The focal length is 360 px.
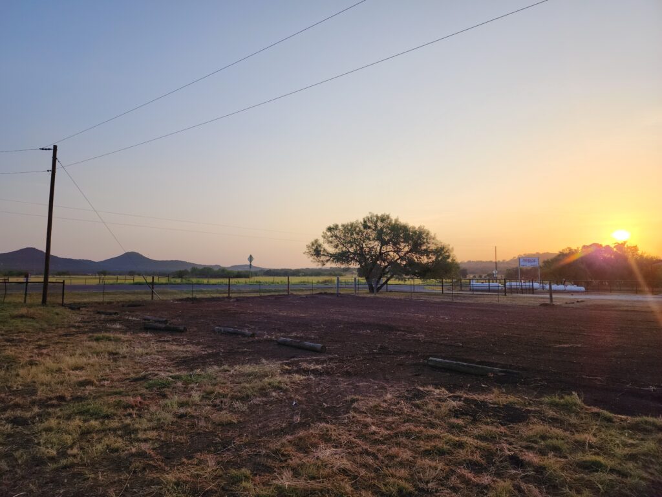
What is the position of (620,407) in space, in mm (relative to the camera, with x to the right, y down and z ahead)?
(4169, 2282, 5199)

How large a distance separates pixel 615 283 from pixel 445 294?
28858 mm

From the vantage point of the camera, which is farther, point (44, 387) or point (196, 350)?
point (196, 350)

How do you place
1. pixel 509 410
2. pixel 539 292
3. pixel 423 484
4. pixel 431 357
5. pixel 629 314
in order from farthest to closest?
pixel 539 292 → pixel 629 314 → pixel 431 357 → pixel 509 410 → pixel 423 484

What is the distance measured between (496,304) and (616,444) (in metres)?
25.0

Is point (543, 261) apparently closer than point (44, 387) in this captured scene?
No

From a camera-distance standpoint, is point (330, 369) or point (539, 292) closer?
point (330, 369)

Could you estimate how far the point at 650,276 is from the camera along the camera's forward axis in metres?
49.7

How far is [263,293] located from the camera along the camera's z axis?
123 ft

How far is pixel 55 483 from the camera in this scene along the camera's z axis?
11.1ft

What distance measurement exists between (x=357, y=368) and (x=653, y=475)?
197 inches

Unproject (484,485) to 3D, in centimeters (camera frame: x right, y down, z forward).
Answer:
(140, 216, 329)

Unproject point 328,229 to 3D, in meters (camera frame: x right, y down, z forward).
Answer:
(-0.32, -2.66, 50.50)

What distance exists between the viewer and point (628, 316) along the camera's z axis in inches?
711

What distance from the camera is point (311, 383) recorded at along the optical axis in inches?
259

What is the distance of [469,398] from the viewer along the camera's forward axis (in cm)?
564

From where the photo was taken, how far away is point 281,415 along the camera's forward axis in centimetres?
506

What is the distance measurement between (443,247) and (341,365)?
41.6 m

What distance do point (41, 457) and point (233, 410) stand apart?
2.17 metres

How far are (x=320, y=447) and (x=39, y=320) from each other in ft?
52.2

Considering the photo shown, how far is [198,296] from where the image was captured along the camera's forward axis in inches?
1287

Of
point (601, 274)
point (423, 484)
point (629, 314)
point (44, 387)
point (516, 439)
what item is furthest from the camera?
point (601, 274)

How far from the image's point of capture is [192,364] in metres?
7.98
